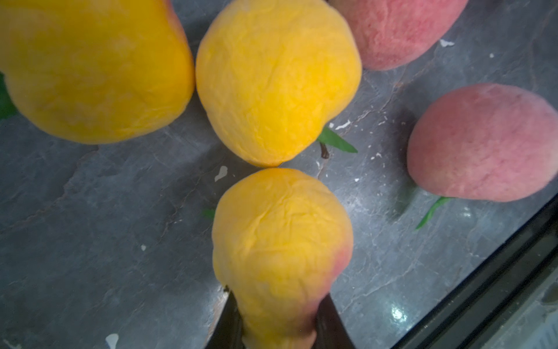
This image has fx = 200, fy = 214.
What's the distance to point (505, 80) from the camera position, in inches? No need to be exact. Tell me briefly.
The camera sees point (505, 80) at a depth of 8 in.

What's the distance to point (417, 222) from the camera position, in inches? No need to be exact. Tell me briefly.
The camera sees point (417, 222) at a depth of 7 in.

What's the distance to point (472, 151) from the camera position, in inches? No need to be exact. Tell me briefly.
The camera sees point (472, 151) at a depth of 4 in.

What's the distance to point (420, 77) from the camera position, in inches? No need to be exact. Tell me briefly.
The camera sees point (420, 77) at a depth of 7 in.

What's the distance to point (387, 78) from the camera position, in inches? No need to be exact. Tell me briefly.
The camera sees point (387, 78) at a depth of 6 in.

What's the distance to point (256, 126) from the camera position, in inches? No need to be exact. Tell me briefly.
The camera sees point (256, 126) at a depth of 3 in.

